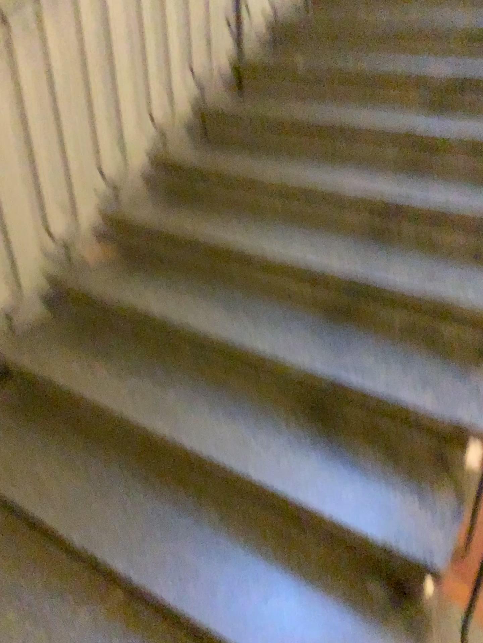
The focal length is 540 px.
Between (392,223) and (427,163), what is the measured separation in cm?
26

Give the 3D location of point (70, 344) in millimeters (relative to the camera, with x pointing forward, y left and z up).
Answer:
(1907, 602, -105)

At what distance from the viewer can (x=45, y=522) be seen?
1.48 m

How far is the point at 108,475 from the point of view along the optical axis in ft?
5.22

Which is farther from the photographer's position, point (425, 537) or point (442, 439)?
point (442, 439)

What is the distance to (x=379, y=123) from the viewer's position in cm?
208

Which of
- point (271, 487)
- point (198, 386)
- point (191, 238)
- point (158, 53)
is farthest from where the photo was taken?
point (158, 53)

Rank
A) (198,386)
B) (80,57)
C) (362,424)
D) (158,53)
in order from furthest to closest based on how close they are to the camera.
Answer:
(158,53), (80,57), (198,386), (362,424)

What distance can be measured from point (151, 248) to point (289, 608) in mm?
1409

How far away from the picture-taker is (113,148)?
244cm

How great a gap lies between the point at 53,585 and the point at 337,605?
0.77m

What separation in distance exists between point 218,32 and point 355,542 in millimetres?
2490

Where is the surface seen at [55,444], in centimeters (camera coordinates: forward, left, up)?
(171, 59, -41)

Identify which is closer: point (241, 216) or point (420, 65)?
point (241, 216)

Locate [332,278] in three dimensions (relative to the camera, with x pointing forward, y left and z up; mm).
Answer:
(1731, -294, 115)

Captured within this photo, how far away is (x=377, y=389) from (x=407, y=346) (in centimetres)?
21

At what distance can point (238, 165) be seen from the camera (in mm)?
2186

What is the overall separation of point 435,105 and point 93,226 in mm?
1534

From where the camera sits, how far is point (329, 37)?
2.64 m

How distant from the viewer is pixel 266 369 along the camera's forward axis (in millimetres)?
1665

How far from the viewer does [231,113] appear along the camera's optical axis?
257 cm

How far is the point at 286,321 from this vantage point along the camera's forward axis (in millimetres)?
1690

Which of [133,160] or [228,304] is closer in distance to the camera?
[228,304]
